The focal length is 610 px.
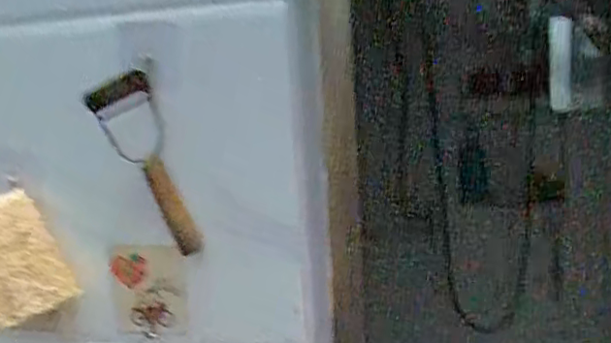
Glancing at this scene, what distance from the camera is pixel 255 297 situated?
531mm

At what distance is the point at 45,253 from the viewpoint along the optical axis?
0.543 meters

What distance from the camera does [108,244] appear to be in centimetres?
55.6

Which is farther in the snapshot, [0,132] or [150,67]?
[0,132]

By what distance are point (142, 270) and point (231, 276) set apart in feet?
0.285

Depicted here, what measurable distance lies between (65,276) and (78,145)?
0.119 metres

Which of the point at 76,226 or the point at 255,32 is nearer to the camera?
the point at 255,32

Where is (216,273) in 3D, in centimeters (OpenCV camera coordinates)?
(-7.7, 8.9, 52.8)

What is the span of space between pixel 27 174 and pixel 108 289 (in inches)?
5.13

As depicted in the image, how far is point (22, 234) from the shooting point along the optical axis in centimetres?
53.6

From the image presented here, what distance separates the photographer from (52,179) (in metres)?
0.558

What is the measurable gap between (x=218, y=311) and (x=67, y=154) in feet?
0.641

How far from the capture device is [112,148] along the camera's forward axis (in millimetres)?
522

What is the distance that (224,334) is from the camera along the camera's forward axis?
1.785ft

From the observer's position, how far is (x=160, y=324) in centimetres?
55.6

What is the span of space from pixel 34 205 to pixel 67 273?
6.8 centimetres

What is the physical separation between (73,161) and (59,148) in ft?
0.058

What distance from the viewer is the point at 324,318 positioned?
0.541 metres

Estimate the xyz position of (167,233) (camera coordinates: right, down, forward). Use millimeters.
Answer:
(-120, 54, 527)

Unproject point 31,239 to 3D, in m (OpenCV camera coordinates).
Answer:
(-0.243, 0.061, 0.539)
